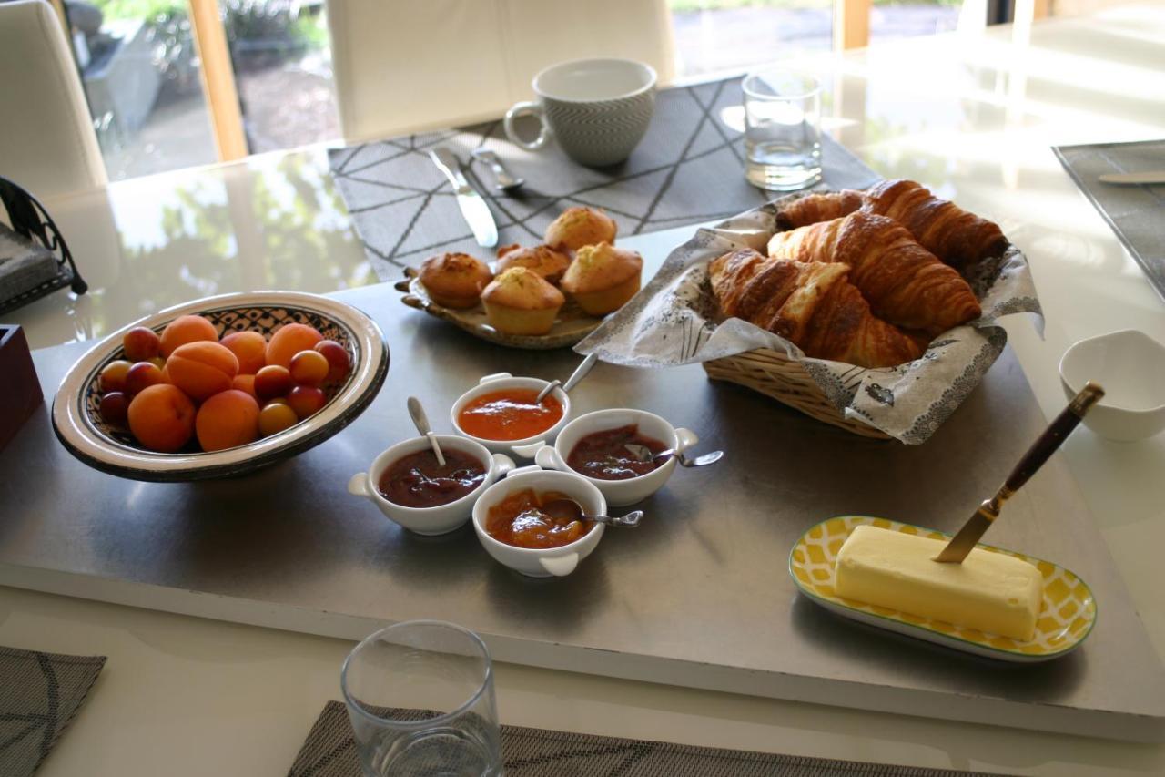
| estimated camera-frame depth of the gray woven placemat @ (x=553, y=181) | 146 centimetres |
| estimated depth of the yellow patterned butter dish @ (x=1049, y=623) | 94 centimetres |
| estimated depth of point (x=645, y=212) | 140 centimetres |
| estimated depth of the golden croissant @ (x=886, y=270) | 110 centimetres |
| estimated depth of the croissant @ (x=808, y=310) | 107 centimetres |
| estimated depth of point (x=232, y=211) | 146 centimetres |
